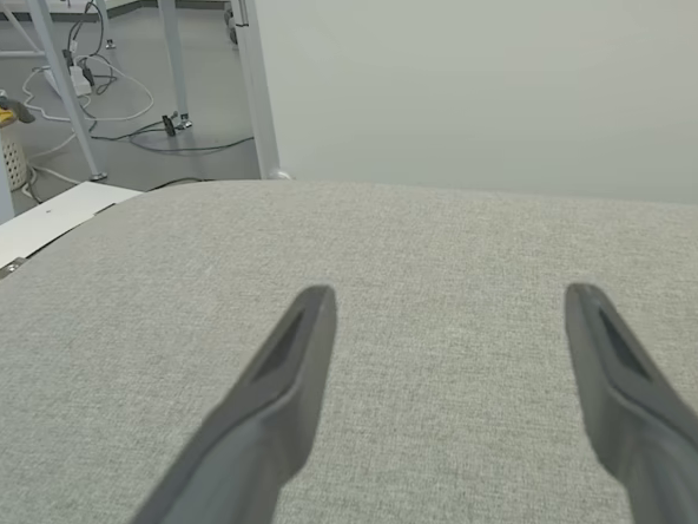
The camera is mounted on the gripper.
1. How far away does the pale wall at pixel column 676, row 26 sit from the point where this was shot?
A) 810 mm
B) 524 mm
B
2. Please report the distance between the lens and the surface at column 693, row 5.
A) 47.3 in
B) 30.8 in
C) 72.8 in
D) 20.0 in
D
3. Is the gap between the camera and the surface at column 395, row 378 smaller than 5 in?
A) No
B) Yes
A
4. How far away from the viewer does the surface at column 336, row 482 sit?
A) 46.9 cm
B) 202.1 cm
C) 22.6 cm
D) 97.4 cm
C
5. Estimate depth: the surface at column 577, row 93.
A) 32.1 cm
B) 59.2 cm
B
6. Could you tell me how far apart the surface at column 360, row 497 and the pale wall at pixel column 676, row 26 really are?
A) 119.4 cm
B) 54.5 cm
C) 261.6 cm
B
